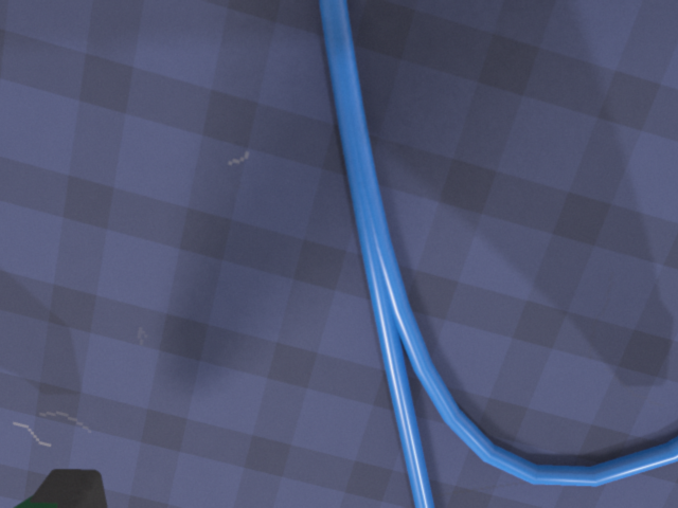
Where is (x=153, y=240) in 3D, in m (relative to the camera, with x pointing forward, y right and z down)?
(0.110, -0.031, -0.002)

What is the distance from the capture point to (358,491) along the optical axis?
0.404 feet

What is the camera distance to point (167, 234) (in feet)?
0.359

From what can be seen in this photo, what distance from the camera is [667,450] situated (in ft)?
0.372

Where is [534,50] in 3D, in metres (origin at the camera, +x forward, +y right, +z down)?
(0.097, 0.030, -0.031)

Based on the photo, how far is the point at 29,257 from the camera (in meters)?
0.112

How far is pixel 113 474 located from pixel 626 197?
10.5 centimetres

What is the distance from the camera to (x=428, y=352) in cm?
11.3

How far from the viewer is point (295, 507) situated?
0.411 ft

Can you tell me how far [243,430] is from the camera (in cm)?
12.0

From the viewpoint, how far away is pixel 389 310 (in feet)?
0.354

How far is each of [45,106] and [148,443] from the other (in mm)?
63

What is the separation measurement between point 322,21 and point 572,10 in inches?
1.47

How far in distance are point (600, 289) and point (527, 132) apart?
3.0 cm

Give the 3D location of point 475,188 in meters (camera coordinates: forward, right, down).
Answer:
(0.104, 0.022, -0.011)

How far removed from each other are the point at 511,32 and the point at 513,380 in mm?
59

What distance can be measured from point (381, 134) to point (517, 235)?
0.092 ft

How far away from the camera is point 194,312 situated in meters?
0.114
